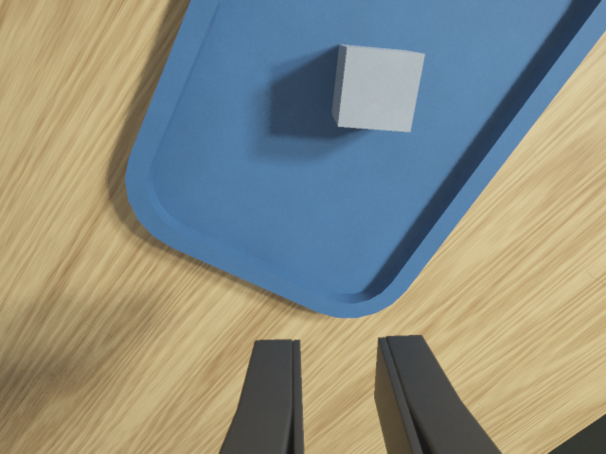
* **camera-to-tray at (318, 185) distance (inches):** 6.7
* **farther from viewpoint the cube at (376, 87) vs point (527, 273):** point (527, 273)
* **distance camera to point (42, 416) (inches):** 8.8
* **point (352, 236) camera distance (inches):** 7.1
